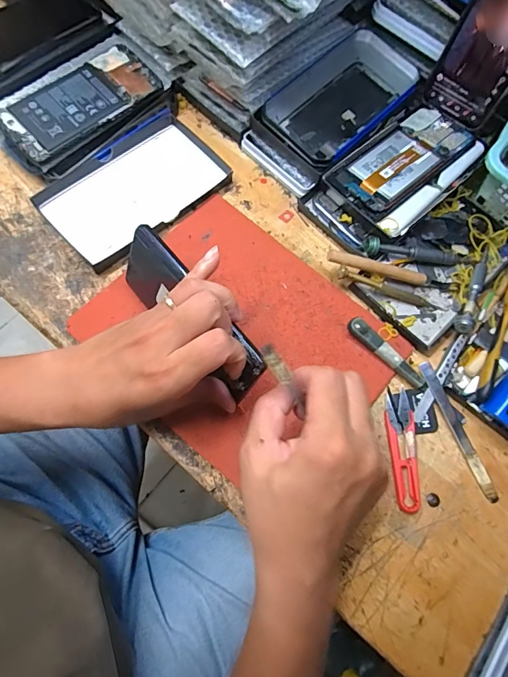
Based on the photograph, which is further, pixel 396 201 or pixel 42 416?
pixel 396 201

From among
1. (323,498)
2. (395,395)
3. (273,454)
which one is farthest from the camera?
(395,395)

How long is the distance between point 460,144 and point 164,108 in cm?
32.0

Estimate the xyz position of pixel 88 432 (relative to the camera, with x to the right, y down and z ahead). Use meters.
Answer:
(-0.214, 0.121, 0.522)

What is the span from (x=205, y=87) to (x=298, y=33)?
0.359 ft

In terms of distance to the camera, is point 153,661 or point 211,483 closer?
point 211,483

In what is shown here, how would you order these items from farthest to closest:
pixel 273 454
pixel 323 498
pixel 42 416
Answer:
pixel 42 416 > pixel 273 454 > pixel 323 498

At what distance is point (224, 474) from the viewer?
13.18 inches

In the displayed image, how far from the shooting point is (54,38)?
44.4cm

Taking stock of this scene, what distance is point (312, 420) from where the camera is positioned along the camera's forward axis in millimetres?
233

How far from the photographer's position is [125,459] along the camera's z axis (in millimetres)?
537

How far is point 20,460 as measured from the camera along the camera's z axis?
48.3 centimetres

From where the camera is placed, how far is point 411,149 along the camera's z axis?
419 mm

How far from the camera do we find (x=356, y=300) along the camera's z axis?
39.9 centimetres

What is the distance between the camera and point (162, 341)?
0.867 ft

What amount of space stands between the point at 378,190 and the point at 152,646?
1.613 feet

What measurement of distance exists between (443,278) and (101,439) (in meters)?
0.449

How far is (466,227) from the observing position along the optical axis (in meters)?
0.425

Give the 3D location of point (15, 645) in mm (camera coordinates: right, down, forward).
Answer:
(-163, 209, 275)

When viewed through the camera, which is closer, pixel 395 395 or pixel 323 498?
pixel 323 498

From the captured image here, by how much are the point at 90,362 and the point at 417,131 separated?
15.88 inches

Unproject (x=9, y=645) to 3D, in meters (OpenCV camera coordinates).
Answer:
(-0.166, 0.208, 0.273)

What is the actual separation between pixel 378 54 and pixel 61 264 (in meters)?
0.415
